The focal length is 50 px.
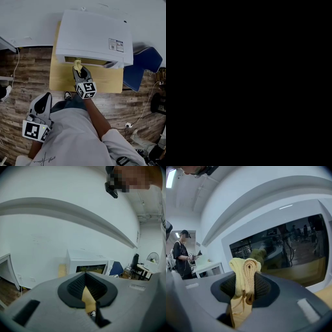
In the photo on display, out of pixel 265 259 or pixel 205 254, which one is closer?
pixel 265 259

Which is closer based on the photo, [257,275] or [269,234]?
[257,275]

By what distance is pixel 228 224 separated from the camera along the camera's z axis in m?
0.737

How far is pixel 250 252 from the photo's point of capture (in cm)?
12.9

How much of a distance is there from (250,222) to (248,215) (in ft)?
1.868

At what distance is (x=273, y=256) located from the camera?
104 mm

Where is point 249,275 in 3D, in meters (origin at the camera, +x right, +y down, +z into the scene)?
(0.002, 0.046, 0.081)

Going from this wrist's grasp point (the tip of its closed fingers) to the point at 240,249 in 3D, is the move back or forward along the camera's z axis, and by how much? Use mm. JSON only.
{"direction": "forward", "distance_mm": 33}

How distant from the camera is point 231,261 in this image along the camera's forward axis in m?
0.093

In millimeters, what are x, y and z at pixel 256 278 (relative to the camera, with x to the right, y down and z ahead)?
(13, 52, 80)

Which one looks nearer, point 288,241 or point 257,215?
point 288,241

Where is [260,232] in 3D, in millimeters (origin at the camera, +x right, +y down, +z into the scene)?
(26, -38, 104)

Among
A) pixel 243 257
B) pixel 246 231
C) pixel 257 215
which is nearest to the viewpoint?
pixel 246 231

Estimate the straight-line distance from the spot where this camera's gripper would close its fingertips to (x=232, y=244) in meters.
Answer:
0.090

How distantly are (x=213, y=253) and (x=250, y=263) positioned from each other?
5.003 feet

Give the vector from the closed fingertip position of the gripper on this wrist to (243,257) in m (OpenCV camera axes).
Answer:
(-0.004, -0.024, 0.034)

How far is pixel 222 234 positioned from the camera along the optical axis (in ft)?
2.832

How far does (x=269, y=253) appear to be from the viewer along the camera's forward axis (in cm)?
10.7

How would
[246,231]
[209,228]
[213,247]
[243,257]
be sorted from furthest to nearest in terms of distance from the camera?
[213,247] > [209,228] > [243,257] > [246,231]

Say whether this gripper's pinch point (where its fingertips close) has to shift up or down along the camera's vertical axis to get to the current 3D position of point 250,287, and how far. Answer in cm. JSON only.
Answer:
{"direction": "down", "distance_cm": 2.5}

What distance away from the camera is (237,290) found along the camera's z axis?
78mm

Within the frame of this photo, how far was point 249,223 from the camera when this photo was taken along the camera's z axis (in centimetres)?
11.1

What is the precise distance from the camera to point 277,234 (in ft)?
0.296

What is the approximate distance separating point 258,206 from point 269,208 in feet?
0.488

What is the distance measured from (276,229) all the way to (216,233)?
1.241 meters

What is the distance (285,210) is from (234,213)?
31.22 inches

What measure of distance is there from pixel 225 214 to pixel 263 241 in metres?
0.803
